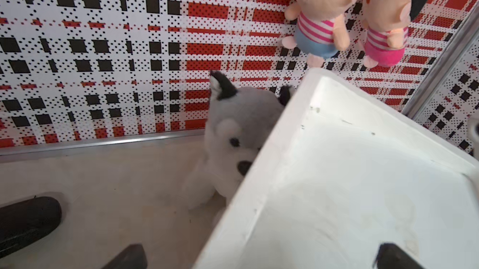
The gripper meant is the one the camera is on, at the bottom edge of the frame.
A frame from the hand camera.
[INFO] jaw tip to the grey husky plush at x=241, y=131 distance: 18.8 cm.
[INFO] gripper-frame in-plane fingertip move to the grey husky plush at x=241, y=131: 2.0 cm left / 4.8 cm down.
